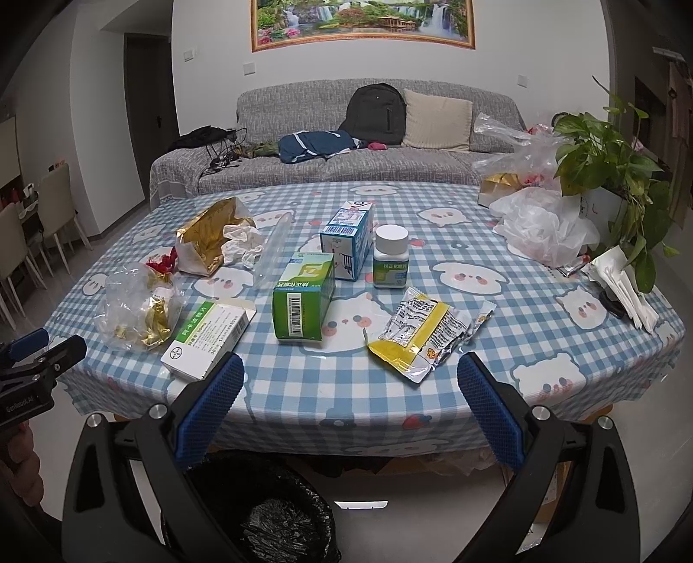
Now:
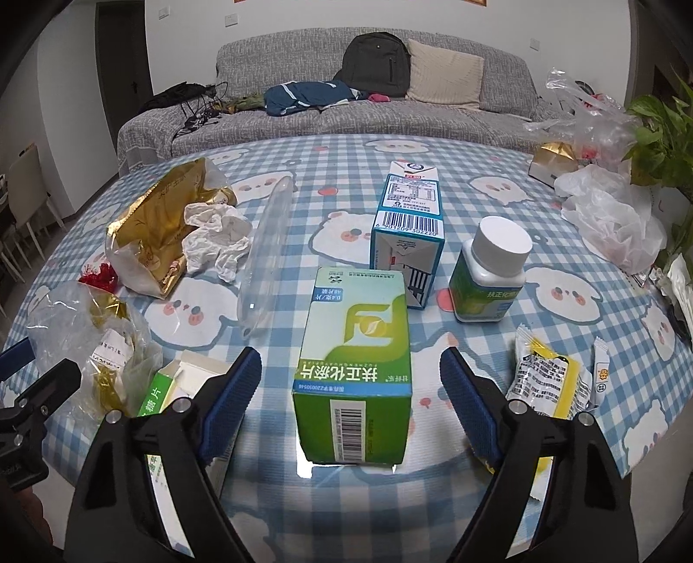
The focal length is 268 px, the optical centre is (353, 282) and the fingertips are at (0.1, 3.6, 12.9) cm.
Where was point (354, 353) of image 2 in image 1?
[301, 278]
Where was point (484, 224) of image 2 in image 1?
[379, 227]
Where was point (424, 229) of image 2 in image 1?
[345, 232]
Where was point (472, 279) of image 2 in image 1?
[375, 259]
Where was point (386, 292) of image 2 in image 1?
[322, 260]
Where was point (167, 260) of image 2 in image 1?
[211, 256]
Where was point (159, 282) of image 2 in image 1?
[206, 267]
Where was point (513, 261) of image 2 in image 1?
[395, 245]
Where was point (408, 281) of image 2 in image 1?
[342, 262]
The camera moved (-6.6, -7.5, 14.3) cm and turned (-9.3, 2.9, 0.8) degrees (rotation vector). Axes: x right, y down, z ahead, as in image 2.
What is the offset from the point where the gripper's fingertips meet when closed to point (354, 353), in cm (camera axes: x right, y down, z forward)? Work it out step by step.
Same point in image 1: (301, 278)
Lens distortion: small
Without the rotation = (301, 278) rotated by (9.3, -2.9, -0.8) degrees = (285, 235)
Parallax in y = 235 - 353 = -118 px
Pixels from centre = 235 - 282 = -47 px
Depth = (focal length × move down - pixels from centre × move ahead) / parallax = (268 × (-7.5) - (-47) × 14.3) / (-118) = (-2010 - (-672.1)) / (-118) = -1337.9 / (-118) = 11.3 cm
Right of the camera = (x - centre x) × depth / focal length = (354 - 353) × 11.3 / 268 = 0.0 cm
Down from the camera = (y - centre y) × depth / focal length = (353 - 282) × 11.3 / 268 = 3.0 cm
Offset = (right, down, depth) - fingertips = (0.0, 3.0, 11.3) - (0.1, 3.6, 12.9) = (-0.1, -0.6, -1.6) cm
Between the fingers? yes
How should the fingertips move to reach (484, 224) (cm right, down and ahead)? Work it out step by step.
Same point in image 1: (379, 227)
Lens distortion: too large to triangulate
Depth ≈ 14.5 cm
Right of the camera ≈ 7.9 cm
Down from the camera ≈ -3.4 cm
Offset = (right, down, depth) - fingertips = (7.9, -3.4, 14.5) - (0.1, 3.6, 12.9) = (7.8, -7.0, 1.6) cm
Between the fingers? no
